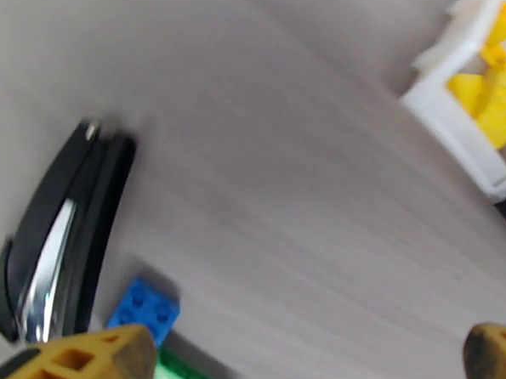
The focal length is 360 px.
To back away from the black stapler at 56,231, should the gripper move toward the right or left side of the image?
Right
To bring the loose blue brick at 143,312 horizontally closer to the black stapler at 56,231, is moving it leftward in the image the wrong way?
No
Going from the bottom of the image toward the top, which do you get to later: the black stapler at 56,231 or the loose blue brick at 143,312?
The black stapler
